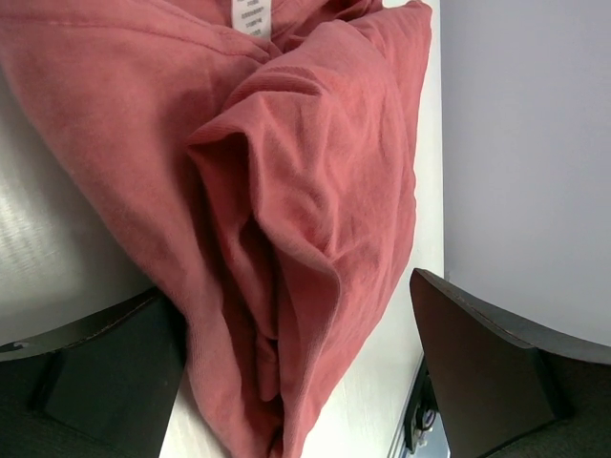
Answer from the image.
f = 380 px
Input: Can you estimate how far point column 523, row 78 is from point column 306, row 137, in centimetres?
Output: 67.7 centimetres
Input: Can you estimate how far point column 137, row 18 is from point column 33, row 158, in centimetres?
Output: 4.6 centimetres
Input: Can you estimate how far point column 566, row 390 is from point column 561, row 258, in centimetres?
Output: 78.9 centimetres
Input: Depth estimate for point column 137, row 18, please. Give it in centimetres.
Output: 9.6 centimetres
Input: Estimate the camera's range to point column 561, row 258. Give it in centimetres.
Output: 71.1 centimetres
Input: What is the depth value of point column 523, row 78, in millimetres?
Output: 635 millimetres
